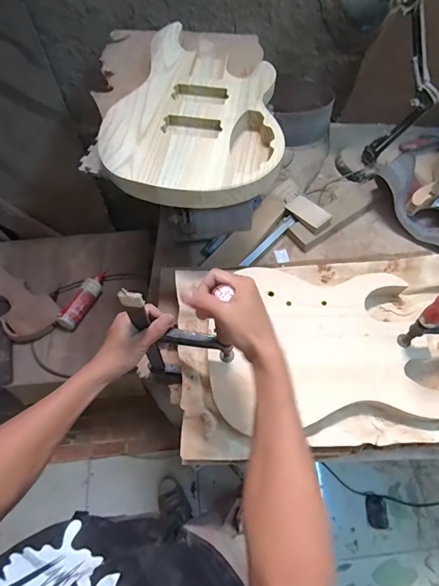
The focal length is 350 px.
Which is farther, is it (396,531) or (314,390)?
(396,531)

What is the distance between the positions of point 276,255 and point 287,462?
0.595m

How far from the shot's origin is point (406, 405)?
564mm

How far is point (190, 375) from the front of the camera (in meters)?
0.596

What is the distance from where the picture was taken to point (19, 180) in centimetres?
123.0

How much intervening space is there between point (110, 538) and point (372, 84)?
1206mm

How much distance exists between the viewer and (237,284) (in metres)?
0.427

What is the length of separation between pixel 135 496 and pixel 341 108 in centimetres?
144.7

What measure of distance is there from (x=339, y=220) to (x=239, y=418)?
1.947ft

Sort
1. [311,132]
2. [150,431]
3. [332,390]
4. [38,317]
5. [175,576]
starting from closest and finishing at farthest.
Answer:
1. [175,576]
2. [332,390]
3. [311,132]
4. [38,317]
5. [150,431]

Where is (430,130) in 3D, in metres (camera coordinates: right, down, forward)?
(0.654, -0.501, 1.086)

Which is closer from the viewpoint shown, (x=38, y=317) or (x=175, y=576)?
(x=175, y=576)

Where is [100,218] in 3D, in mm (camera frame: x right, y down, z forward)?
(-485, -304, 1433)

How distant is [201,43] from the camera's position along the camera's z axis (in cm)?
82.2

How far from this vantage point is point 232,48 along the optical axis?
815 millimetres

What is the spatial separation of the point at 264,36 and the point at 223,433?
3.446ft

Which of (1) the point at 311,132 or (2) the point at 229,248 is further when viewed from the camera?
(1) the point at 311,132

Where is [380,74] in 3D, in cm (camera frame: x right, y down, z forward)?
(44.9, -61.2, 98.1)

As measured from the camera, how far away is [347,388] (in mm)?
576

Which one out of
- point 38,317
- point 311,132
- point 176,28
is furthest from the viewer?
point 38,317

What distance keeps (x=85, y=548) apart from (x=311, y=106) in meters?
1.117

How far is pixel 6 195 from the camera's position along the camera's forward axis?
125.4cm

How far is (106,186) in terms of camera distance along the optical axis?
1.382 meters
